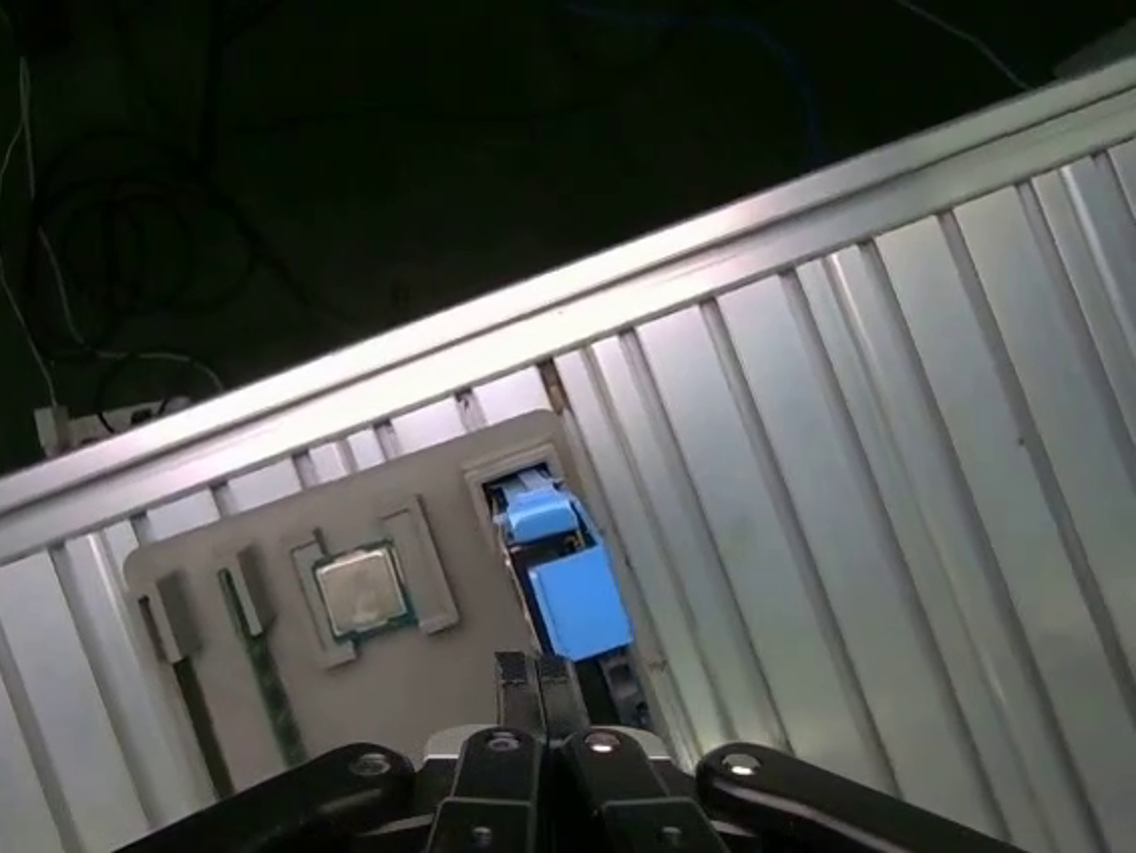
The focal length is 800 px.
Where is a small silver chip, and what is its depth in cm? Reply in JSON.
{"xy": [360, 586], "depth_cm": 34.2}
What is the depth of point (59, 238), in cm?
120.4
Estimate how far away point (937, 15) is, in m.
1.219
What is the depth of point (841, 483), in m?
0.365
